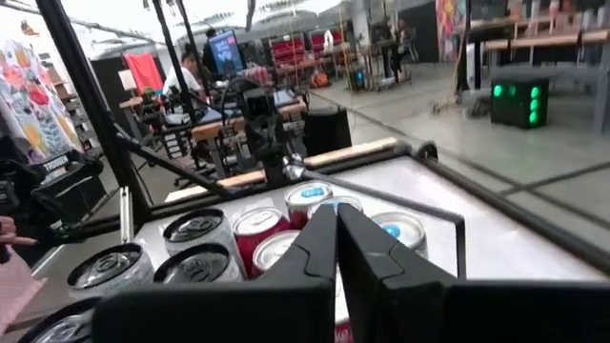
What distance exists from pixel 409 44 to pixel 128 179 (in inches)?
216.48

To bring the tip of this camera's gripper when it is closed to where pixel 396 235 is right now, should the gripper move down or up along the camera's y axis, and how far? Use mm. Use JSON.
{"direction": "down", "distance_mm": 30}

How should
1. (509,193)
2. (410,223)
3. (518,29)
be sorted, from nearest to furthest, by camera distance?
(410,223) < (509,193) < (518,29)

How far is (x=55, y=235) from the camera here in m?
0.80

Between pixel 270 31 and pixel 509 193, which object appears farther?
pixel 270 31

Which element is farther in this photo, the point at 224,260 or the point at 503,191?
the point at 503,191

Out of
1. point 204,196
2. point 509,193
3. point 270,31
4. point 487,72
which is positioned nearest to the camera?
point 204,196

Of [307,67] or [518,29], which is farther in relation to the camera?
[307,67]

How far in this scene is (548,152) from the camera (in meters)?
2.58

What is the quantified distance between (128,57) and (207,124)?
3.12 metres

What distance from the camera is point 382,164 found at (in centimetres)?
83.6

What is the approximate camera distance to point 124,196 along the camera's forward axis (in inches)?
30.20

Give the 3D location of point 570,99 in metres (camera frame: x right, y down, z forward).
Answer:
(3.161, -0.850, 3.648)

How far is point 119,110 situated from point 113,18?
1.34 meters

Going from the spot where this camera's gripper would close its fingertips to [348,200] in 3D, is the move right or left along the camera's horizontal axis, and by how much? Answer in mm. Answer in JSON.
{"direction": "right", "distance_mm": 34}

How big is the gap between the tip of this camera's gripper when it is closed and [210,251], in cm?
15.6

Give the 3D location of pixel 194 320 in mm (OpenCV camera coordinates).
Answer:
(-13, 18, 37)

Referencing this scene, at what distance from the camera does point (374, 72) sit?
5469mm

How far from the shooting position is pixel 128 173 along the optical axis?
2.521ft

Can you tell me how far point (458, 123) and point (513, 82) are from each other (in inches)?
28.97

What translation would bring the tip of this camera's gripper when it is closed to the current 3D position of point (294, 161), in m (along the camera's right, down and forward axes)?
(-0.031, -0.047, 0.765)

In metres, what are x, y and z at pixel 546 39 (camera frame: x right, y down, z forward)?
(2.116, -1.145, 2.681)

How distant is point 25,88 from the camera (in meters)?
3.10

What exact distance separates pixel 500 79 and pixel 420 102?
1.70 meters

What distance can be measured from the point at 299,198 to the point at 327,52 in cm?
527.4

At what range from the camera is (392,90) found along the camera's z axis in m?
5.72

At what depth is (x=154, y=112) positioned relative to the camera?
9.579 ft
